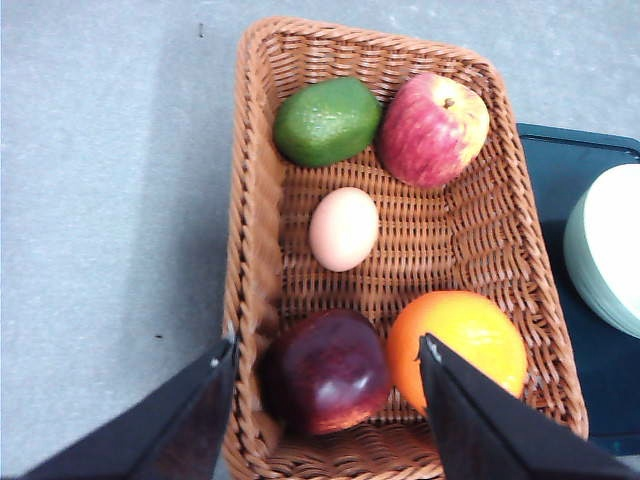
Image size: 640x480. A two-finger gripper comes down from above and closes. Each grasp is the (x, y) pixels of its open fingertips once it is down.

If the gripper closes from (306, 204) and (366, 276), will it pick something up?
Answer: Yes

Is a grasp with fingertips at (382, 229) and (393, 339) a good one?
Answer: No

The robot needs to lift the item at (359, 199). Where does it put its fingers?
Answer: [[289, 234], [381, 241]]

